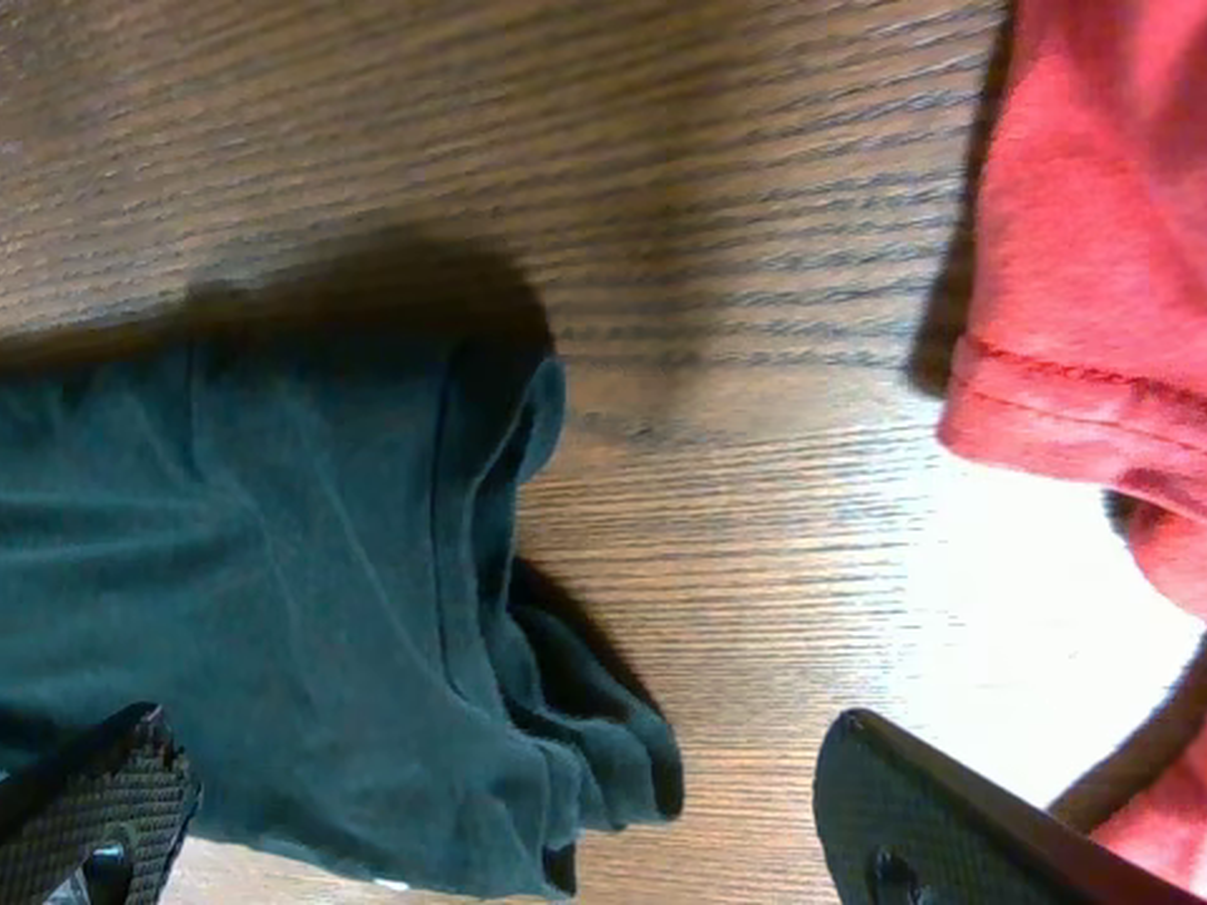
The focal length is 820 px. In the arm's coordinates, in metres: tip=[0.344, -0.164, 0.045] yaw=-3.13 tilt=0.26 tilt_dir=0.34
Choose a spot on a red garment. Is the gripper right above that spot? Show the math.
Red garment: pixel (1160, 252)
Going straight down, the gripper lands at: (576, 504)
Gap right in the image ~ 0.066 m
Gap up in the image ~ 0.052 m
Image right, in the arm's axes = (cos(yaw), sin(yaw)) = (cos(-3.13), sin(-3.13)) = (-1.000, -0.012)
Image up, in the arm's axes = (-sin(yaw), cos(yaw)) = (0.012, -1.000)
Move = gap right * image right + gap up * image up = 0.066 * (-1.000, -0.012) + 0.052 * (0.012, -1.000) = (-0.065, -0.053) m
New position = tip + move = (0.344, -0.164) + (-0.065, -0.053) = (0.279, -0.217) m
Length of the move = sqrt((-0.065)**2 + (-0.053)**2) = 0.084 m
Lined up (within 0.02 m)? 0.084 >= 0.02, so no
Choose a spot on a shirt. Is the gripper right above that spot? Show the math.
Shirt: pixel (204, 579)
Going straight down, the gripper lands at: (576, 504)
Gap right in the image ~ -0.075 m
Gap up in the image ~ -0.029 m
Image right, in the arm's axes = (cos(yaw), sin(yaw)) = (cos(-3.13), sin(-3.13)) = (-1.000, -0.012)
Image up, in the arm's axes = (-sin(yaw), cos(yaw)) = (0.012, -1.000)
Move = gap right * image right + gap up * image up = -0.075 * (-1.000, -0.012) + (-0.029) * (0.012, -1.000) = (0.075, 0.030) m
New position = tip + move = (0.344, -0.164) + (0.075, 0.030) = (0.419, -0.134) m
Length of the move = sqrt(0.075**2 + 0.030**2) = 0.081 m
Lined up (within 0.02 m)? 0.081 >= 0.02, so no
